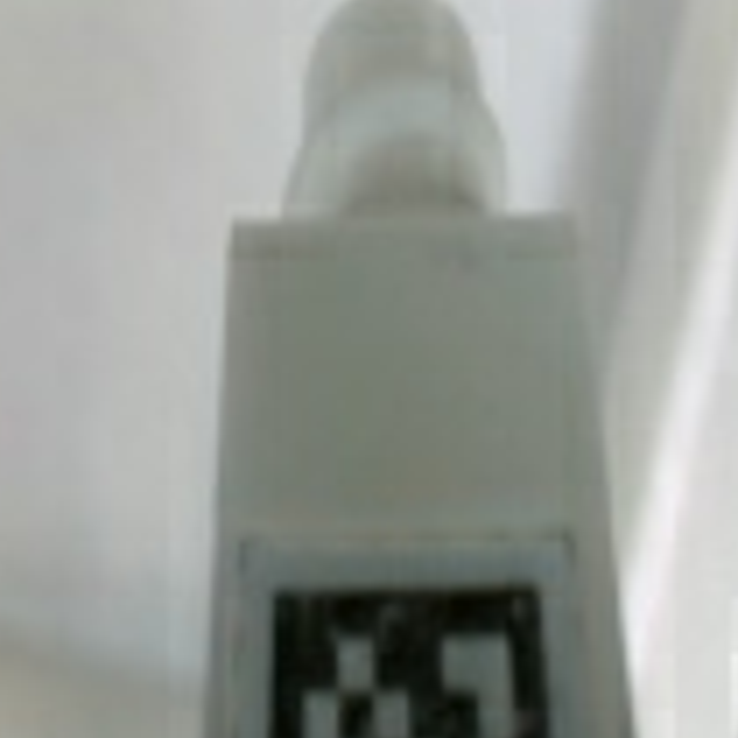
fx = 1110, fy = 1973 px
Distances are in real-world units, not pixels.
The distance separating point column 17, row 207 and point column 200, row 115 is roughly 3 centimeters.
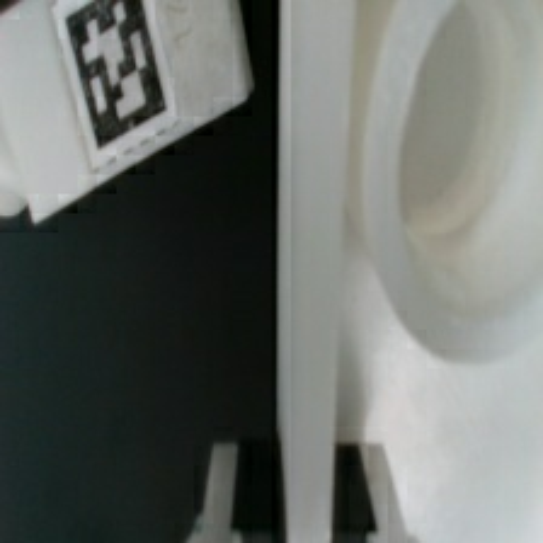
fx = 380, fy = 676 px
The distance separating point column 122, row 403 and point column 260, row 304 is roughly 6 centimeters.
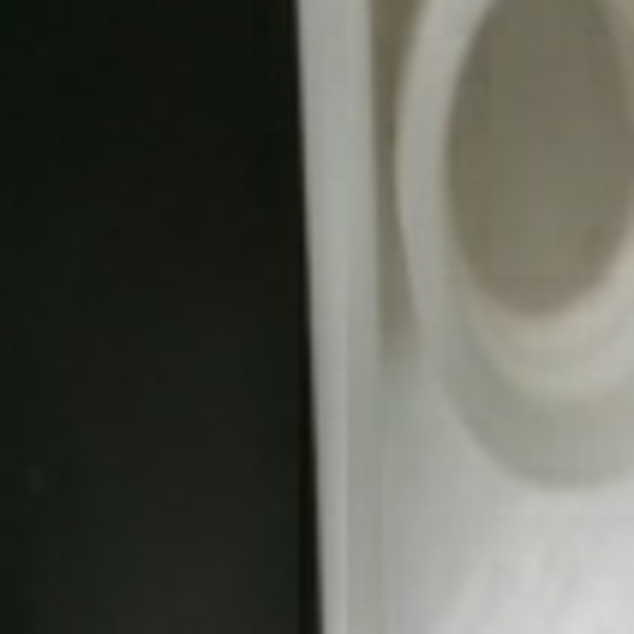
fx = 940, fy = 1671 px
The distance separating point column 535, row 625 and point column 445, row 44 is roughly 5 centimeters.
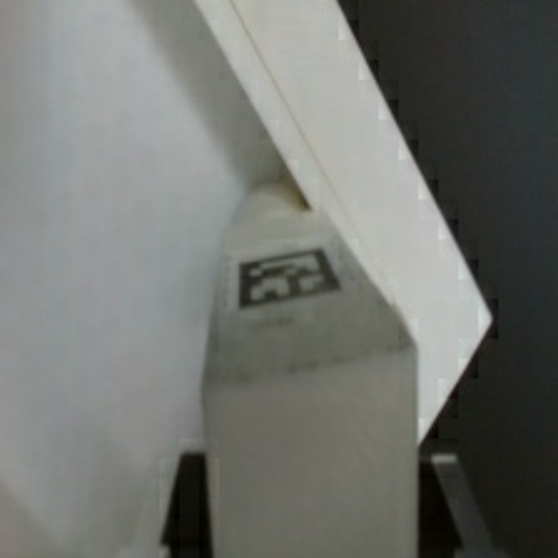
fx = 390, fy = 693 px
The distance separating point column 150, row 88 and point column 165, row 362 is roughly 6 centimeters.
